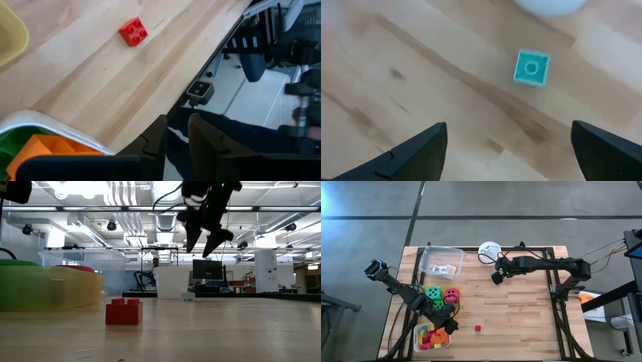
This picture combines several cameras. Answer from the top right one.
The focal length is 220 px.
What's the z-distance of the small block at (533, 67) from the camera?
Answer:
22.2 centimeters
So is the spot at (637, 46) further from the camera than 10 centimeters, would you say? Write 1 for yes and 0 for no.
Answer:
1
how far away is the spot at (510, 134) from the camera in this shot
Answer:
23.7 centimeters
